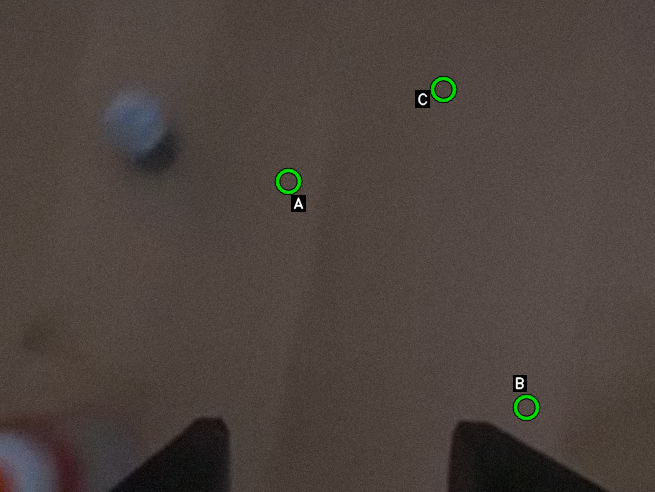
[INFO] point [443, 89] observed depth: 0.32 m
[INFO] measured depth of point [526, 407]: 0.30 m
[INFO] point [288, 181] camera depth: 0.32 m
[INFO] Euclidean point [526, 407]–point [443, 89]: 0.11 m
